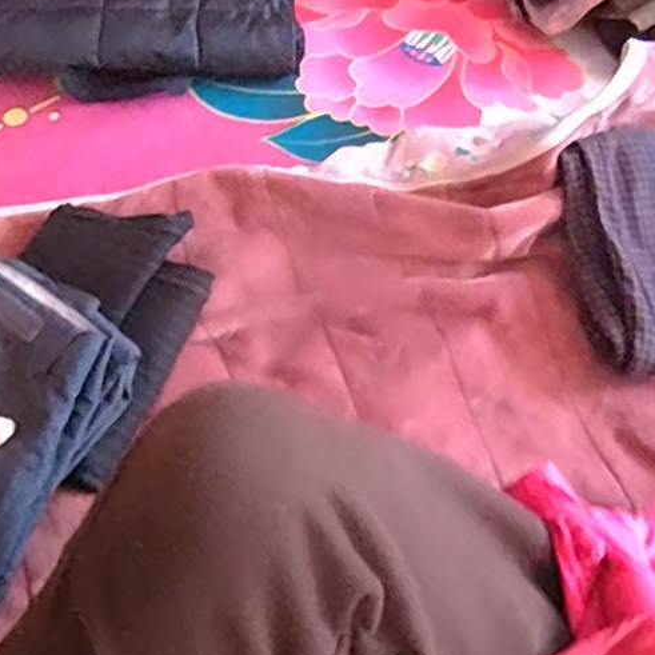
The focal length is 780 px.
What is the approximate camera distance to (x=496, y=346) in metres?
0.723

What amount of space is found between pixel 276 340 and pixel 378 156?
0.256 meters

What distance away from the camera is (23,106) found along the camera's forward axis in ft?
2.819

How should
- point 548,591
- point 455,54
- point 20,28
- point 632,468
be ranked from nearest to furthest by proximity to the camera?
point 548,591 < point 632,468 < point 20,28 < point 455,54

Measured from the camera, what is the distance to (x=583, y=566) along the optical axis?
51.4cm

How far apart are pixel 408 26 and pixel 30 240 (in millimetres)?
535

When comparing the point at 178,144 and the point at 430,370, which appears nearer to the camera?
the point at 430,370

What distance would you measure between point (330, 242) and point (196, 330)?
0.151 meters

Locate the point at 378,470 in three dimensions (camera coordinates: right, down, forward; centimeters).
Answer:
(2.7, 7.5, 43.1)

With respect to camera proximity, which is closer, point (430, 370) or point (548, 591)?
point (548, 591)

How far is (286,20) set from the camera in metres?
0.872

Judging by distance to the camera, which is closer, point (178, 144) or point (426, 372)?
point (426, 372)

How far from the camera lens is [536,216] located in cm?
73.7

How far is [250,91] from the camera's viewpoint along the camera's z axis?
882 mm

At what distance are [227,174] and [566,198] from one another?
1.089 feet

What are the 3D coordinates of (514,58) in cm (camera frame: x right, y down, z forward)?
(23.1, -33.3, 94.2)

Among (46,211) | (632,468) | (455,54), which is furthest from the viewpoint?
(455,54)

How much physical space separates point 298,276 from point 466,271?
0.159m

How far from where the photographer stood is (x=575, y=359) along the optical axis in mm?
733

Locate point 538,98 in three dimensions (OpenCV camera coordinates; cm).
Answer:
(25.2, -27.5, 91.9)

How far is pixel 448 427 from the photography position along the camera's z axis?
2.276 ft

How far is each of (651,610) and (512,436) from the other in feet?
0.703

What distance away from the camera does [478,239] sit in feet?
2.417
